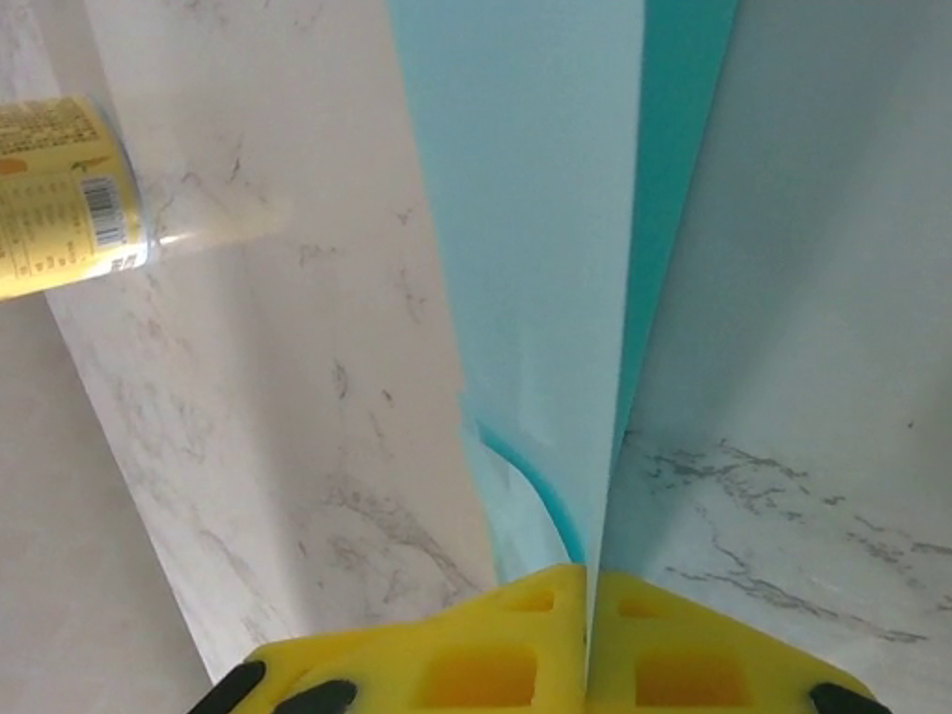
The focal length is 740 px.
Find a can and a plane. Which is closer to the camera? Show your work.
Can: pixel (51, 198), depth ≈ 27.4 cm
Plane: pixel (528, 151), depth ≈ 12.4 cm
Compare the depths: 12.4 < 27.4
Closer: plane
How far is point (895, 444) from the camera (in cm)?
9.6
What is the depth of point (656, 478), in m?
0.131
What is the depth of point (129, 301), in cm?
36.5
